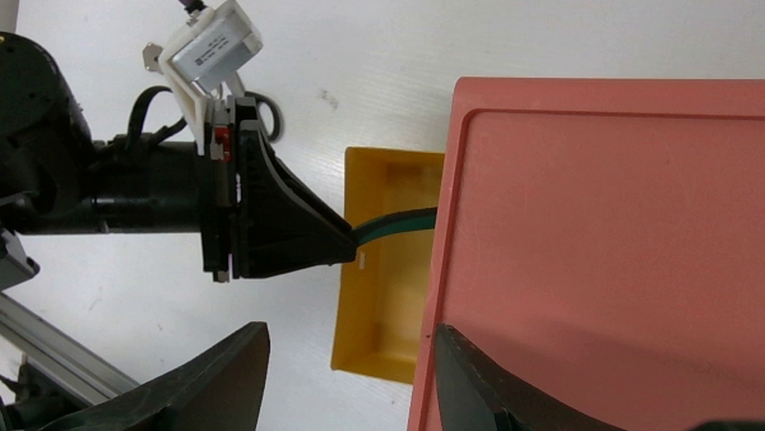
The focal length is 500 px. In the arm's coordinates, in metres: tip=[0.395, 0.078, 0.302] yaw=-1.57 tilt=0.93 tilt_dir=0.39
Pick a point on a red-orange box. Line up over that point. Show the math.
Red-orange box: pixel (612, 250)
Spot straight below the gripper: (429, 311)
Error right in the picture ≈ 0.069 m
Error up in the picture ≈ 0.026 m
Picture right, in the arm's axes = (cos(yaw), sin(yaw)) = (cos(-1.57), sin(-1.57)) = (0.001, -1.000)
Picture up, in the arm's axes = (-sin(yaw), cos(yaw)) = (1.000, 0.001)
Move = error right · picture right + error up · picture up = 0.069 · (0.001, -1.000) + 0.026 · (1.000, 0.001) = (0.026, -0.069) m
New position = tip + move = (0.395, 0.078) + (0.026, -0.069) = (0.421, 0.009) m
Distance to move = √(0.026² + (-0.069)²) = 0.074 m
Lined up already (within 0.02 m)? 0.074 ≥ 0.02, so no
